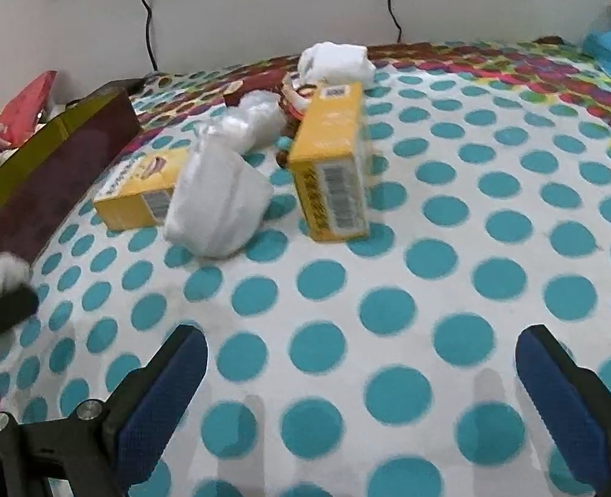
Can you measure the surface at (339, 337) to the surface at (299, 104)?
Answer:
About 15.8 cm
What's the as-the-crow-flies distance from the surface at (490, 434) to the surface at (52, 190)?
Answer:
About 36.2 cm
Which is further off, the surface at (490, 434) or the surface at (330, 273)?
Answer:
The surface at (330, 273)
